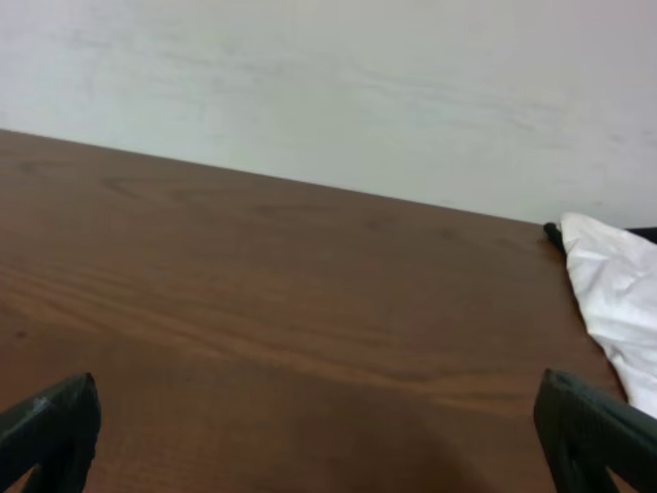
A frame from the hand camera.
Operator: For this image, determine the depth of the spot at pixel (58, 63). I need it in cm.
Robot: 58.4
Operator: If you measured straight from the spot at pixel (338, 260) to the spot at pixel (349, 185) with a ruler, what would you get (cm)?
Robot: 18.6
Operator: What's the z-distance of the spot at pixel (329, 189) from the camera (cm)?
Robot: 61.0
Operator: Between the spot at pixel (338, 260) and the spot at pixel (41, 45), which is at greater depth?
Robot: spot at pixel (41, 45)
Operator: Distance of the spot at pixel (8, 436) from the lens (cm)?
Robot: 6.8
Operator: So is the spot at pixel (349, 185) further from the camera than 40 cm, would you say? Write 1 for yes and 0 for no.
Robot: 1
